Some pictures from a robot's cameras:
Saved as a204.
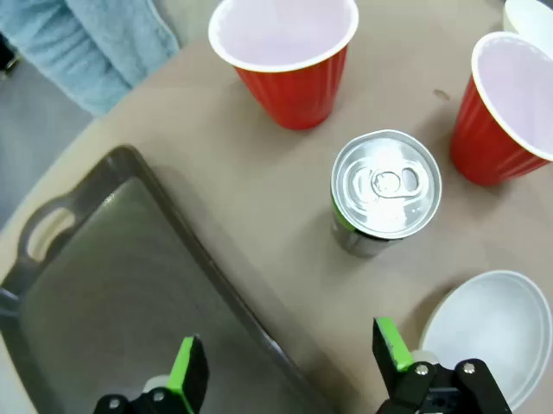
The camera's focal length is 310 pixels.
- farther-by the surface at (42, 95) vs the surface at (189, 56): 100.2 cm
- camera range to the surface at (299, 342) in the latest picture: 22.3 cm
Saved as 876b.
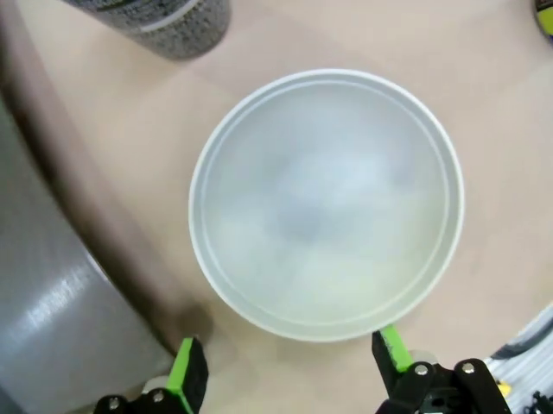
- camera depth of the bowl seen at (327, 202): 15.2 cm
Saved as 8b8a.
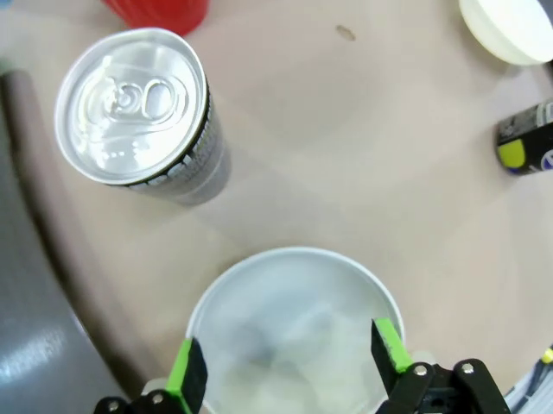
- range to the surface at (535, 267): 24.6 cm
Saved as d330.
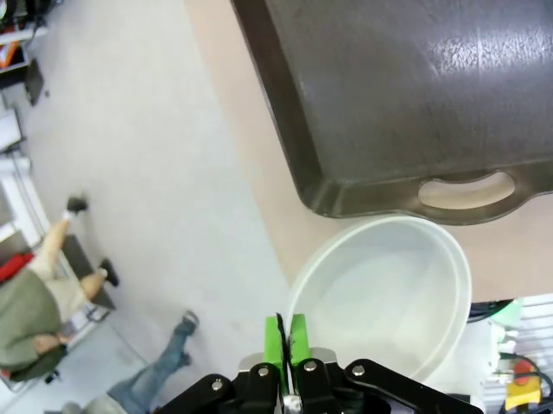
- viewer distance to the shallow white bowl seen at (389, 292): 16.9 cm
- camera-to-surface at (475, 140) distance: 19.4 cm
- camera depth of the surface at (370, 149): 23.9 cm
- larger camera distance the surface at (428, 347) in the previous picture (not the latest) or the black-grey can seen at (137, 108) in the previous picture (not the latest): the surface at (428, 347) in the previous picture (not the latest)
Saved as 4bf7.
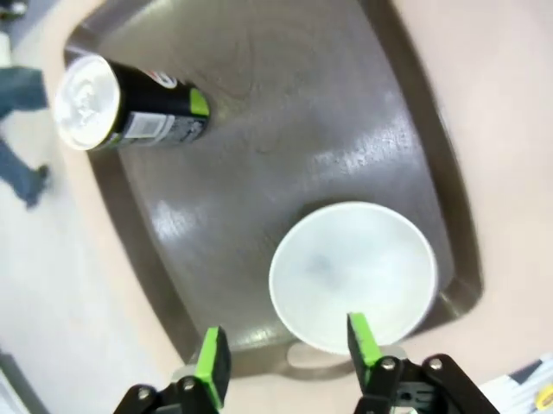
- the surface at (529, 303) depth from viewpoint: 24.2 cm
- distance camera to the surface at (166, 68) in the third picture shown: 8.2 cm
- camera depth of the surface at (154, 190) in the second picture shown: 15.0 cm
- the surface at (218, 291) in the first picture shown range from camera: 23.1 cm
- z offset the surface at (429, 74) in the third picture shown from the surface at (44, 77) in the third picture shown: 5.7 cm
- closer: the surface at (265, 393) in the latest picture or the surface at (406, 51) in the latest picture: the surface at (406, 51) in the latest picture
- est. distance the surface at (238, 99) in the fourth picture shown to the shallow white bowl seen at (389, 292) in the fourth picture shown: 20.6 cm
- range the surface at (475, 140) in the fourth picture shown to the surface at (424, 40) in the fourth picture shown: 8.3 cm
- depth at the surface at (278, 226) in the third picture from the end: 19.3 cm
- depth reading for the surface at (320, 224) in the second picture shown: 15.5 cm
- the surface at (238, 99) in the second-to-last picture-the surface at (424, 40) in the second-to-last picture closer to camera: the surface at (424, 40) in the second-to-last picture
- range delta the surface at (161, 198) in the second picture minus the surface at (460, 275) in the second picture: -3.5 cm
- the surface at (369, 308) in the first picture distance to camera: 22.6 cm
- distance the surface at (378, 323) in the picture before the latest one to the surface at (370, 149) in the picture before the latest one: 13.6 cm
